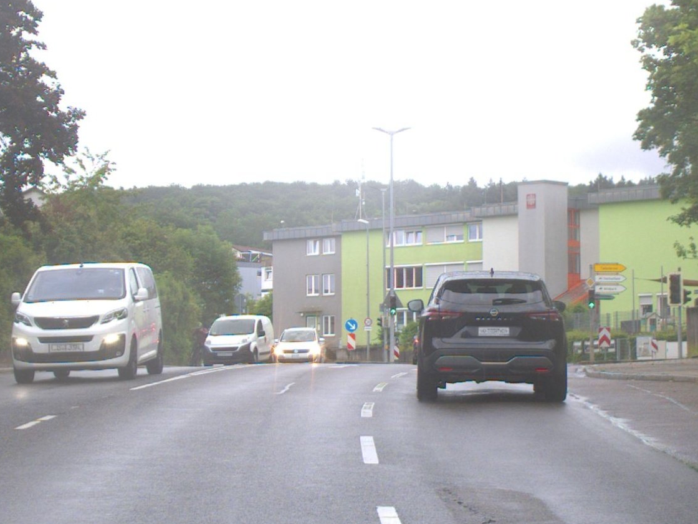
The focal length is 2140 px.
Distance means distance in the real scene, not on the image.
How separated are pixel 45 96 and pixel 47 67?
2.57 metres

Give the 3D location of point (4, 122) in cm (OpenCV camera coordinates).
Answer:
(-852, -343, 5268)

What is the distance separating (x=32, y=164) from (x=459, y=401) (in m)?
33.6

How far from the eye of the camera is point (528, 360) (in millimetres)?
25214

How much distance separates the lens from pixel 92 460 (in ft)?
53.6

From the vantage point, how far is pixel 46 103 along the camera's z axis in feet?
174

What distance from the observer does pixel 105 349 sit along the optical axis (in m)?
33.0

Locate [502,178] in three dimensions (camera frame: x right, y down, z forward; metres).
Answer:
(1.81, -0.97, 25.23)

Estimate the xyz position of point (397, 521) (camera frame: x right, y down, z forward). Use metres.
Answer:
(0.28, 1.50, 12.40)

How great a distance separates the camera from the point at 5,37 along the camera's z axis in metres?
46.7

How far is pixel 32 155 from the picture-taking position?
57.0m

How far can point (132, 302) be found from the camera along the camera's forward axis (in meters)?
33.6

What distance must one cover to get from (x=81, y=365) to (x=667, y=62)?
1753 cm

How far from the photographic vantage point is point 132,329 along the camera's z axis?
33231 millimetres

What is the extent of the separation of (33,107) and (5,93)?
2.04 metres

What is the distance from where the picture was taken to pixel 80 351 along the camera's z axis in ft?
109

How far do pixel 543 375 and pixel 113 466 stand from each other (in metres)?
10.2
